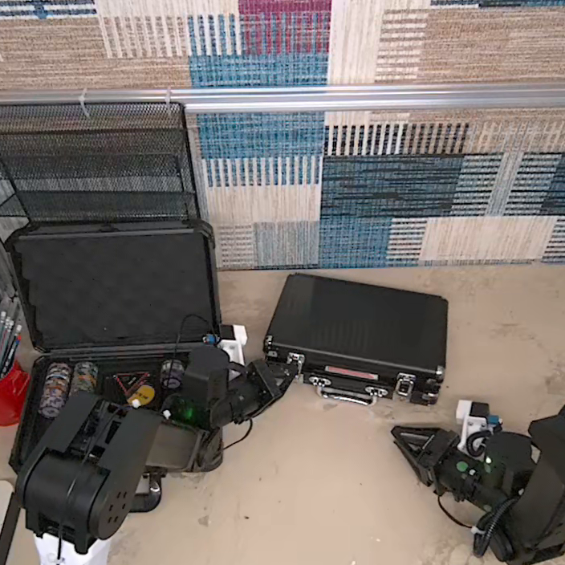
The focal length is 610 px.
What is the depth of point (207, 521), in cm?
91.0
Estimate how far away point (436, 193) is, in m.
1.144
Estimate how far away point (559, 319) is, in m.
1.155
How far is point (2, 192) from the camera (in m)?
1.105
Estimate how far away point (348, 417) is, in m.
1.023
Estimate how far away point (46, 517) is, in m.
0.556
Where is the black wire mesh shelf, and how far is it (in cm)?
(41, 164), 106.9 cm
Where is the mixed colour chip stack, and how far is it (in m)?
(53, 391), 1.005 m
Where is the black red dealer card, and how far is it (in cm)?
(128, 382), 104.4 cm
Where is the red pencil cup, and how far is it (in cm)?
(2, 399), 94.7 cm
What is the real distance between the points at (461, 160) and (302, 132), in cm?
29.1
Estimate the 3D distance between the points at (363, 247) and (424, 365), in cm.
35.8
